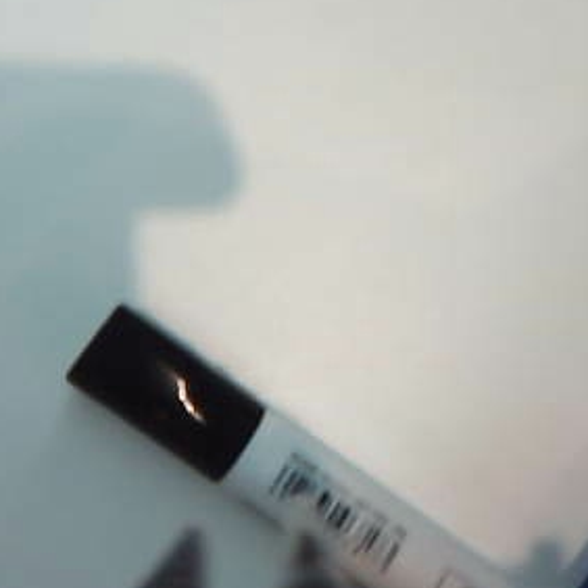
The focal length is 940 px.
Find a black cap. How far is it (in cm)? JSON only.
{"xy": [130, 368], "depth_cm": 15.5}
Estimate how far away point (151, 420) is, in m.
0.15
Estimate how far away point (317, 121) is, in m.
0.17
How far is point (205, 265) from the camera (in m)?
0.17
